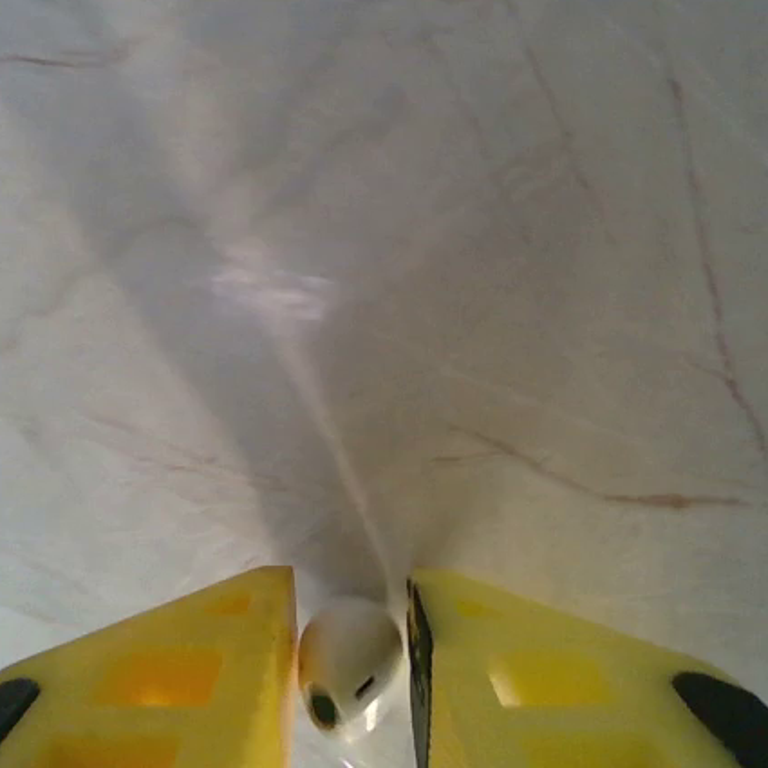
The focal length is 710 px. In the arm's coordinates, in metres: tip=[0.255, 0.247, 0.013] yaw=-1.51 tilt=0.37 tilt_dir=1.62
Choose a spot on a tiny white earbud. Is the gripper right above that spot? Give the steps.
Tiny white earbud: pixel (349, 662)
Where the gripper would land: (351, 604)
Error right in the picture ≈ 0.003 m
Error up in the picture ≈ 0.000 m
Picture right, in the arm's axes = (cos(yaw), sin(yaw)) = (cos(-1.51), sin(-1.51)) = (0.061, -0.998)
Picture up, in the arm's axes = (-sin(yaw), cos(yaw)) = (0.998, 0.061)
Move = error right × picture right + error up × picture up = 0.003 × (0.061, -0.998) + 0.000 × (0.998, 0.061) = (0.000, -0.003) m
New position = tip + move = (0.255, 0.247) + (0.000, -0.003) = (0.255, 0.244) m
Distance to move = √(0.000² + (-0.003)²) = 0.003 m
Lined up (within 0.02 m)? 0.003 < 0.02, so yes
